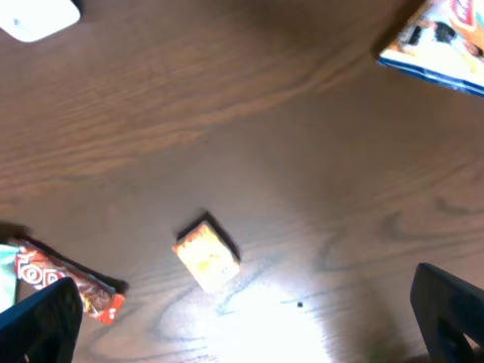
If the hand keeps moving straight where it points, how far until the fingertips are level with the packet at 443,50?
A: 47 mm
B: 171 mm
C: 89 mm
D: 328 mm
D
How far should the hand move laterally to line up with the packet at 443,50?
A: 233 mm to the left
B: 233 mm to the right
B
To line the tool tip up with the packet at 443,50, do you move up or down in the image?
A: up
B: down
A
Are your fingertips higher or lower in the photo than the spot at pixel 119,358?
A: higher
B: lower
A
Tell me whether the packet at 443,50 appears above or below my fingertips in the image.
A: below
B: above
B
